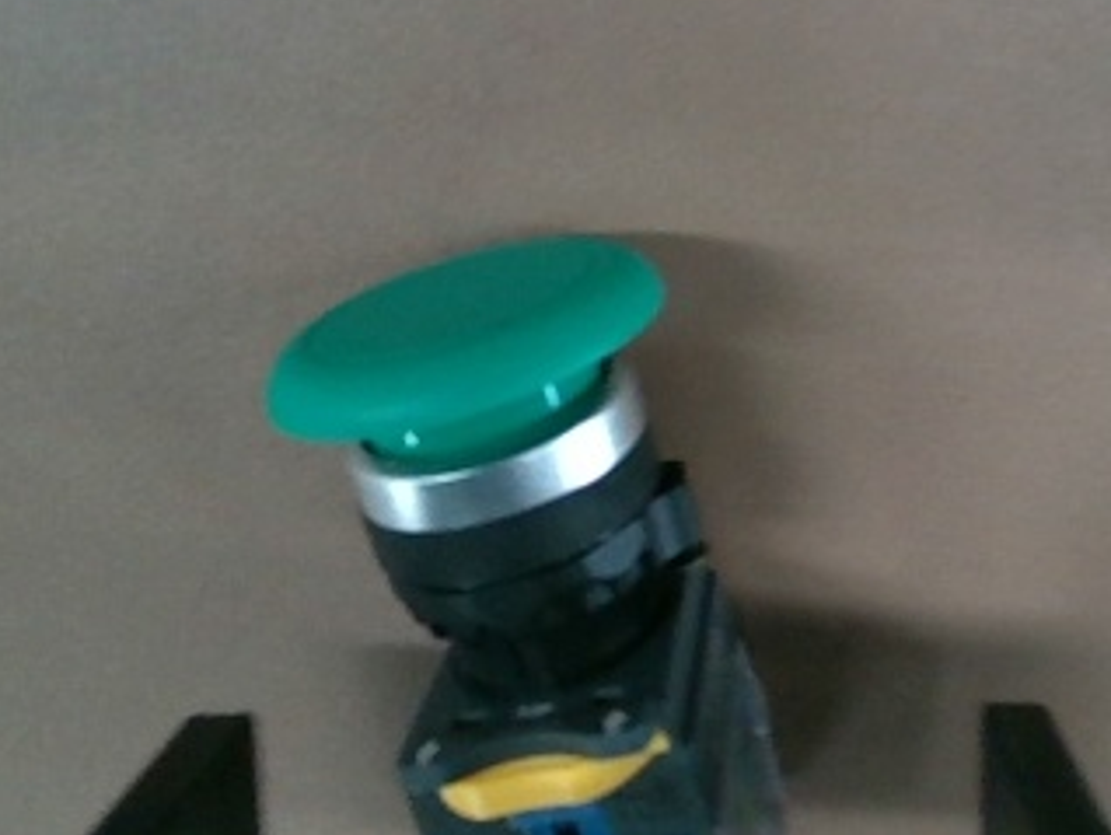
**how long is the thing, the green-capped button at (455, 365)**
about 3.8 cm

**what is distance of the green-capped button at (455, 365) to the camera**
about 12.4 cm

